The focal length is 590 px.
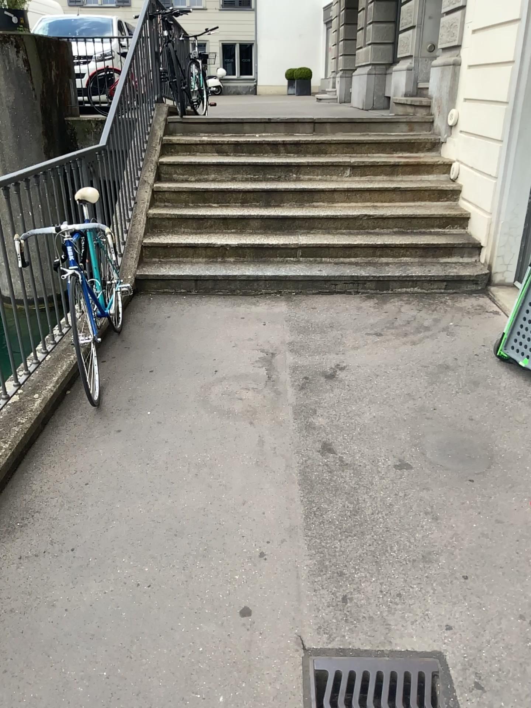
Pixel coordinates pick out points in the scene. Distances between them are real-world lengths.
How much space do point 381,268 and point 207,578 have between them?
3432 mm

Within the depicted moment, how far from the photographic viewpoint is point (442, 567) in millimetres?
2053

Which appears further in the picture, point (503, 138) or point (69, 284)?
point (503, 138)

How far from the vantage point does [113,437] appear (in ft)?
9.17

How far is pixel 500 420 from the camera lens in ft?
9.53

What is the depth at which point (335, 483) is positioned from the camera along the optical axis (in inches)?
97.6

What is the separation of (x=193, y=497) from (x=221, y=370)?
117 centimetres

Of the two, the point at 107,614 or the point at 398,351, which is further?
the point at 398,351

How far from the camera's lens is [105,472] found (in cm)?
253

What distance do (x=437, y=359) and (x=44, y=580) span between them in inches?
97.2

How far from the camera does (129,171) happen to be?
4656mm

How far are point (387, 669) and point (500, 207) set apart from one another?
3.68 m

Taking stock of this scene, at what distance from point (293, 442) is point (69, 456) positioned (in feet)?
3.35

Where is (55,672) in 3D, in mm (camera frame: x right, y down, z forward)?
(-599, 934, 1686)

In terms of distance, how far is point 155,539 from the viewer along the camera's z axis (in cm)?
217

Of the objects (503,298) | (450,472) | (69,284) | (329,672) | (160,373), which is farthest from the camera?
(503,298)

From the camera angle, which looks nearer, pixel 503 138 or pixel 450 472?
pixel 450 472

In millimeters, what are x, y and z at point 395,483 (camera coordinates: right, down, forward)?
(551, 579, 2473)

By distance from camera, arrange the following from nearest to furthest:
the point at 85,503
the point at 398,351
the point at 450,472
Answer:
the point at 85,503 → the point at 450,472 → the point at 398,351

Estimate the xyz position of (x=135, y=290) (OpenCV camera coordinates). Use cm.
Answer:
(-105, -46, 480)

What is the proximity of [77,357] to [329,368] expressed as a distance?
1.44m

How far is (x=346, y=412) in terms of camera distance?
3.01 m

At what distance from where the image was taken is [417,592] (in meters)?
1.96
